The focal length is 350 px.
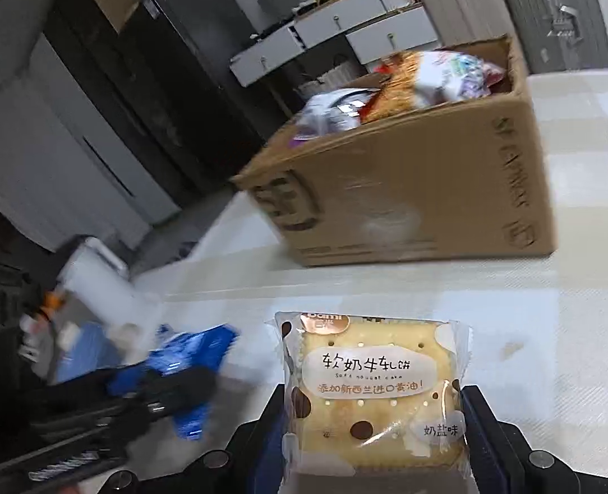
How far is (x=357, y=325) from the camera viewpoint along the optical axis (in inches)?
4.94

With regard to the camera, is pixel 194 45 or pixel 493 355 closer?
pixel 493 355

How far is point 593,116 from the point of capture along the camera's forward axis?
0.257 metres

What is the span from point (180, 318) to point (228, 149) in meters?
2.153

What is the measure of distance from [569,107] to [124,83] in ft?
9.487

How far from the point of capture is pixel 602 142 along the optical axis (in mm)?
224

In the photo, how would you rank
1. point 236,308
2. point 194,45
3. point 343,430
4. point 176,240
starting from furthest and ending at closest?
1. point 176,240
2. point 194,45
3. point 236,308
4. point 343,430

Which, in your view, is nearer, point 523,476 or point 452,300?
point 523,476

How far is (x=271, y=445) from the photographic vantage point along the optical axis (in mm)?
81

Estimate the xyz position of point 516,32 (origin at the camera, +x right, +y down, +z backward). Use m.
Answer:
(0.813, -0.989, -1.066)

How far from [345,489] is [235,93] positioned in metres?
2.227

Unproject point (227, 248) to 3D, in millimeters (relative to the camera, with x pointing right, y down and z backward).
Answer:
(-111, -1, -490)

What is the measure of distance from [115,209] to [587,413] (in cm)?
407.6

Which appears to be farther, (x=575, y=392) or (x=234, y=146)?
(x=234, y=146)

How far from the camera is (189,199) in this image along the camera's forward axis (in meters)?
3.144

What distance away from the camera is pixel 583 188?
20.2 cm

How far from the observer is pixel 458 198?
0.607 feet

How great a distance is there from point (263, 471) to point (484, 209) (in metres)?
0.177

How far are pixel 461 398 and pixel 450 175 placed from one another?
12.5 cm

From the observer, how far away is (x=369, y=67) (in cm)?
157.7

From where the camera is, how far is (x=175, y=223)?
3.248m

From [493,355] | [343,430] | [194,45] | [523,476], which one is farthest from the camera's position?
[194,45]

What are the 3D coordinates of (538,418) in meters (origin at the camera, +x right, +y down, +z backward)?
(0.109, 0.079, -0.120)
